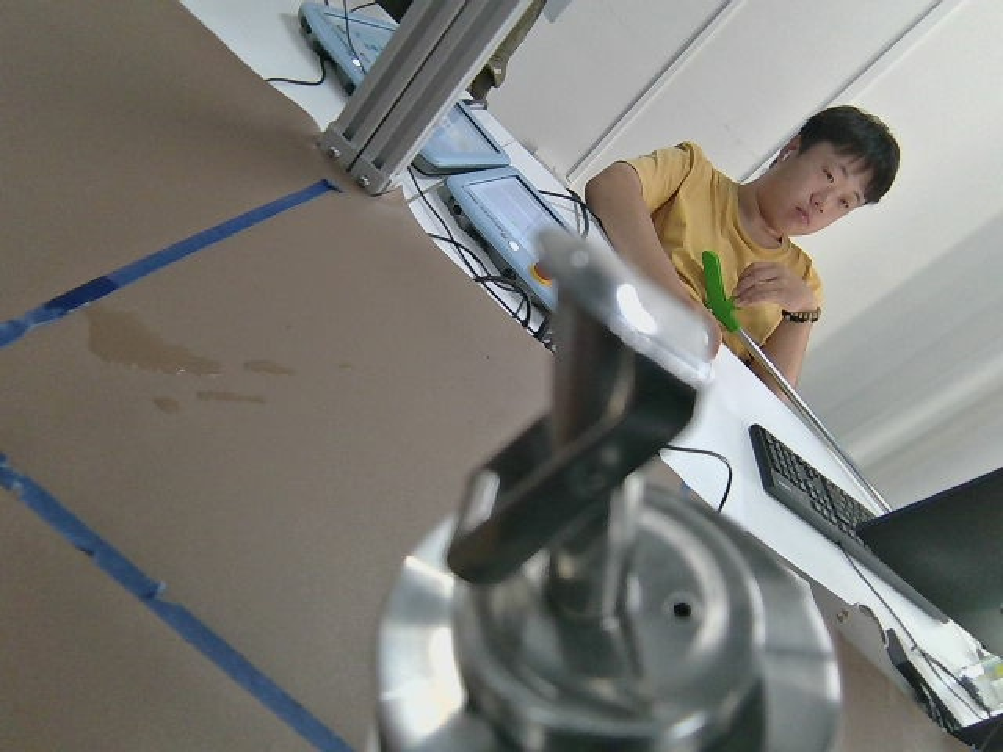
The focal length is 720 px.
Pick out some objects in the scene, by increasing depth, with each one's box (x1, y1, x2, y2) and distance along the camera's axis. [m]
blue tape strip: [0, 454, 351, 752]; 0.295 m
aluminum extrusion post: [320, 0, 528, 194]; 0.527 m
black monitor: [857, 468, 1003, 655]; 0.738 m
black keyboard: [749, 425, 948, 622]; 1.065 m

